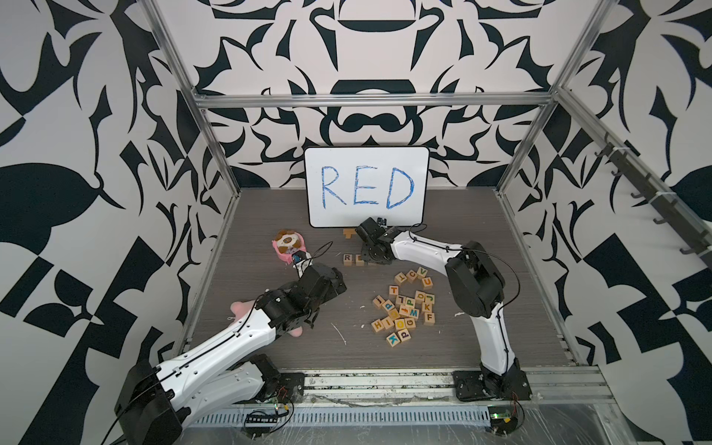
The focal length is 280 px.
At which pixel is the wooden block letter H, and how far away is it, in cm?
(377, 324), 84.0 cm
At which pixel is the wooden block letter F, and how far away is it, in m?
(429, 320), 0.850 m
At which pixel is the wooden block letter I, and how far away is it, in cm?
(388, 323), 84.2 cm
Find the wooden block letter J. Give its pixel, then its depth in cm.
(379, 300), 88.6 cm
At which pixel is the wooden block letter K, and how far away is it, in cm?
(393, 339), 81.2 cm
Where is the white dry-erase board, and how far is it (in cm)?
(345, 187), 97.4 cm
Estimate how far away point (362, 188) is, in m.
0.978
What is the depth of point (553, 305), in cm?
95.9
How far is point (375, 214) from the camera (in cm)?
100.9
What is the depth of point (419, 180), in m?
0.969
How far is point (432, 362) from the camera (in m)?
0.801
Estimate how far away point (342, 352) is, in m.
0.822
